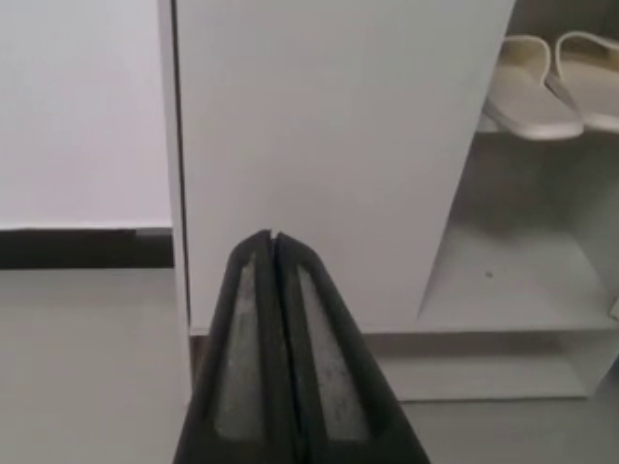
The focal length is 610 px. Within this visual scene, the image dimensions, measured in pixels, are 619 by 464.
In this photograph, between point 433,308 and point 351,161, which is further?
point 433,308

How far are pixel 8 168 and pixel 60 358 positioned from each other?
230mm

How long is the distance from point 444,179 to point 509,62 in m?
0.15

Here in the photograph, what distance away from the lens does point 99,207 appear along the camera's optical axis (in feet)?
2.38

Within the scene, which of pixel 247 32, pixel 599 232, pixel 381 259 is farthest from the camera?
pixel 599 232

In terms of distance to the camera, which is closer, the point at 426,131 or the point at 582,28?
the point at 426,131

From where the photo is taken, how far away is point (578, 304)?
62.9 centimetres

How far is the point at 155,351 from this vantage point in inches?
26.70

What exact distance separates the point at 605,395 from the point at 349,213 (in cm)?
41.9

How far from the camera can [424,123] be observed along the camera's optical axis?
45.5cm

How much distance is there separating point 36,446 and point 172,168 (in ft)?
1.12

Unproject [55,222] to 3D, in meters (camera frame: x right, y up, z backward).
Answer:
(-0.316, 0.013, -0.726)

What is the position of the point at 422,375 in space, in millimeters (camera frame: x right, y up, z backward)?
(122, -159, -683)

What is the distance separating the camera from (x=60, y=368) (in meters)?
0.64

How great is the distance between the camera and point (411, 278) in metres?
0.55

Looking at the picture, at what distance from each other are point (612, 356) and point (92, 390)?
0.54 meters

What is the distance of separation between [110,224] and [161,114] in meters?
0.16

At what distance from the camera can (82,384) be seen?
0.63 metres

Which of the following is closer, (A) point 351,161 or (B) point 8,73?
(A) point 351,161

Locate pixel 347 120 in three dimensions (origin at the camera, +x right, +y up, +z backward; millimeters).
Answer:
(25, 78, -443)

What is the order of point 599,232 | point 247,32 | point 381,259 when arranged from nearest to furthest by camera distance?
point 247,32
point 381,259
point 599,232

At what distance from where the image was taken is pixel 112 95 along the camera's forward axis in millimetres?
648

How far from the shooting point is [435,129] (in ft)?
1.50
